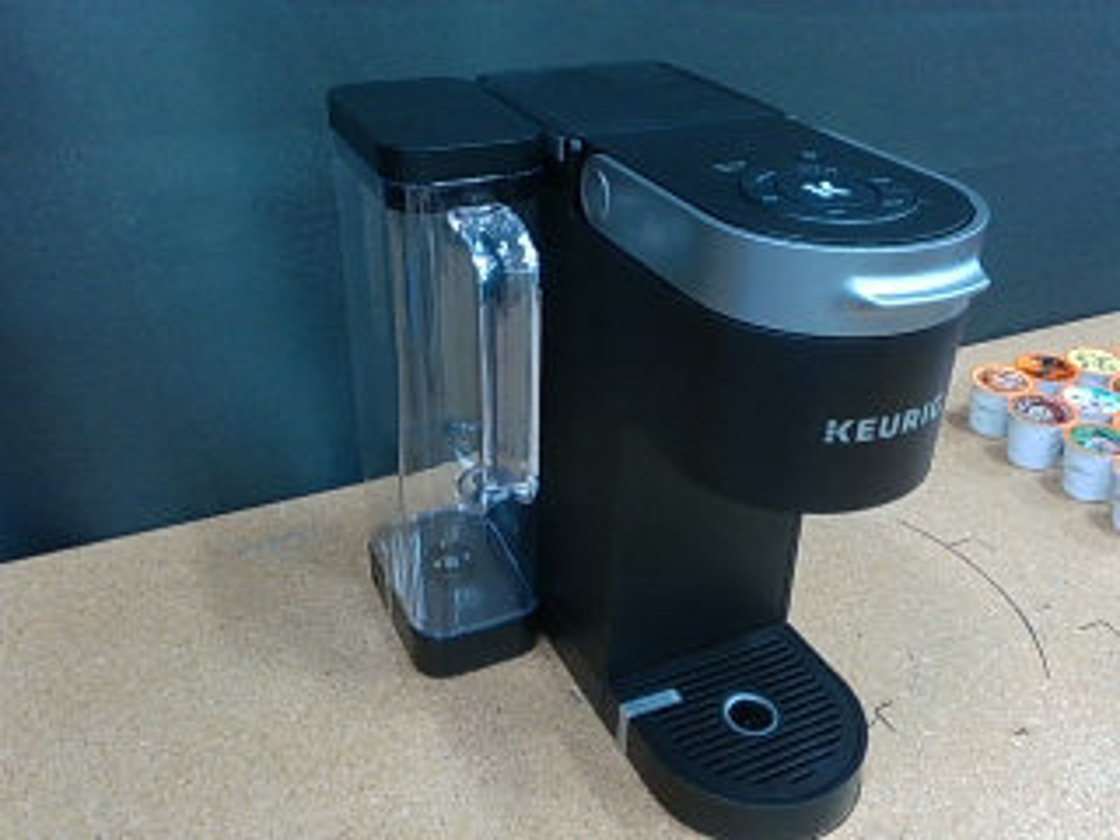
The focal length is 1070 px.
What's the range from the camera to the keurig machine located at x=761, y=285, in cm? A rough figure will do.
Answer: 38 cm
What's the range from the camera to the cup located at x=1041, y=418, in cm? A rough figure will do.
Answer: 80 cm
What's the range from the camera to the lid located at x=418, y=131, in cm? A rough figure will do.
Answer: 48 cm
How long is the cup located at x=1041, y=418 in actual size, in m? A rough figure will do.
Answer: 0.06 m
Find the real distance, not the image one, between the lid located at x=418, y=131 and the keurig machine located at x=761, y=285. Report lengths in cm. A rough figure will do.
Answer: 18 cm
